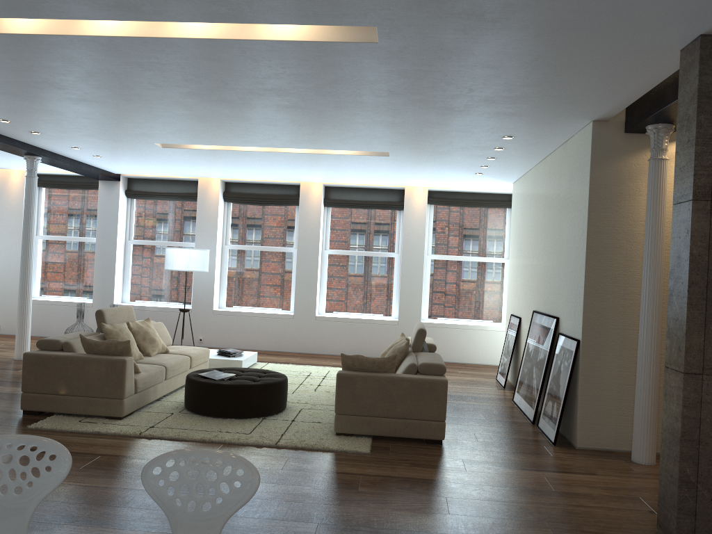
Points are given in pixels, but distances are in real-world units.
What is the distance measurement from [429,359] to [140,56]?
360 cm

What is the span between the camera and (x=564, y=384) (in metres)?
5.76

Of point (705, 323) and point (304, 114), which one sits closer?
point (705, 323)

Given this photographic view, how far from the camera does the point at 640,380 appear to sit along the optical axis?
5275mm

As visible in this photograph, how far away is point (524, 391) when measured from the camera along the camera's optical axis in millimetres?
7127

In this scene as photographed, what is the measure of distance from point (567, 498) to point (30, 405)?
476 cm

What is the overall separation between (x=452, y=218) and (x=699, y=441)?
7.71 m

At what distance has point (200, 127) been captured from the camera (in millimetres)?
6786

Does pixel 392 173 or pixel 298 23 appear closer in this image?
pixel 298 23

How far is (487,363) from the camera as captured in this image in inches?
418

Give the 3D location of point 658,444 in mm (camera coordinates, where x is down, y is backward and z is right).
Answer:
(1604, -5566, 2727)

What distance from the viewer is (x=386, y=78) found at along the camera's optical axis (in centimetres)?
471

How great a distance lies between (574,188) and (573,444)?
245 cm

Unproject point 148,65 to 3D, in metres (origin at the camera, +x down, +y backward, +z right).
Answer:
(-1.54, -4.71, -1.58)

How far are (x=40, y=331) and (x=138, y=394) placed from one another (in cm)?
630

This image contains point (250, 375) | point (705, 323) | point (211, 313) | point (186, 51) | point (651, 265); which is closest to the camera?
point (705, 323)

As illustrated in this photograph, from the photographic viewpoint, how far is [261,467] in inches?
183

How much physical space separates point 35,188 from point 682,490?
28.4 feet

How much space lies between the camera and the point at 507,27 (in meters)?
3.63

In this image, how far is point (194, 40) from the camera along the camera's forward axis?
4120 mm

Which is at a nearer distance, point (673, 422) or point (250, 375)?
point (673, 422)

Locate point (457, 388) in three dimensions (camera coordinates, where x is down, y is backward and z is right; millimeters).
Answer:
(1632, -8294, 1361)

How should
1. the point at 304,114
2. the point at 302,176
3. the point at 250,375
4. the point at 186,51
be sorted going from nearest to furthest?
1. the point at 186,51
2. the point at 304,114
3. the point at 250,375
4. the point at 302,176
